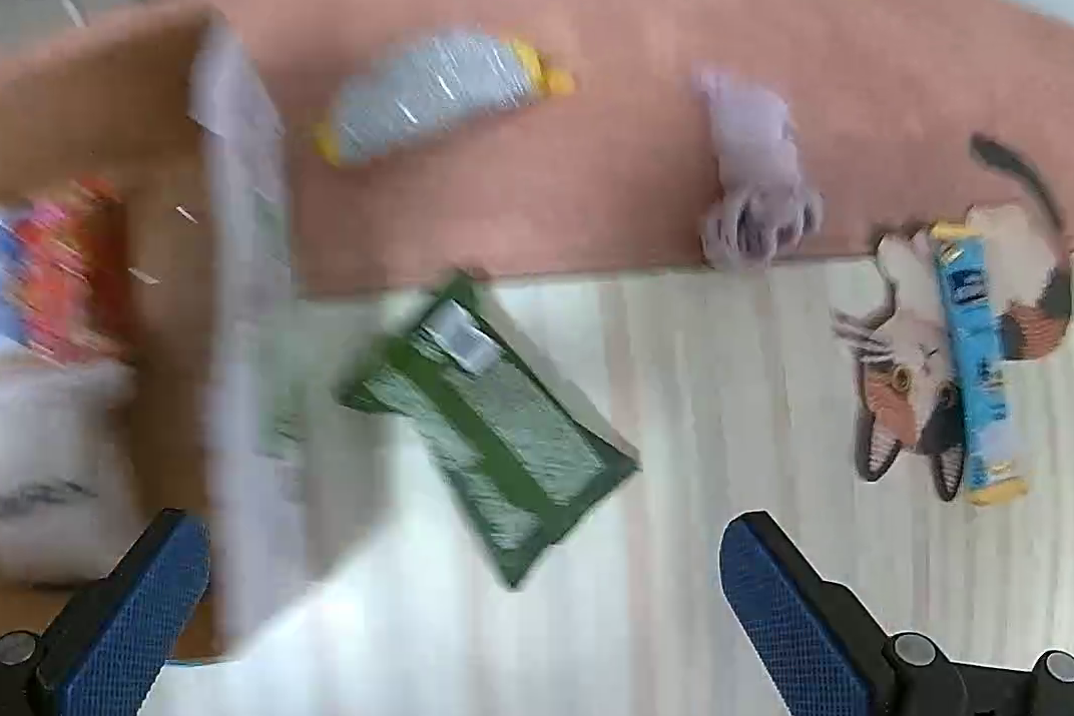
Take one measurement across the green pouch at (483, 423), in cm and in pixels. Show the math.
Real size ≈ 12.5 cm
Endpoints: (395, 328), (577, 526)
Size in the image = √((577 − 395)² + (526 − 328)²) = 269 px
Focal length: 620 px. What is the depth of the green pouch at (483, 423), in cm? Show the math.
Distance from the camera = focal length × real size ÷ size in the image = 620 × 12.5 ÷ 269 = 28.8 cm
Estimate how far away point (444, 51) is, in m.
0.305
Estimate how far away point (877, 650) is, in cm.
6.0
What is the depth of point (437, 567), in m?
0.285
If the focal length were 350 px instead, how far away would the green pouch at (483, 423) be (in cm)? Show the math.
Distance from the camera = focal length × real size ÷ size in the image = 350 × 12.5 ÷ 269 = 16.3 cm
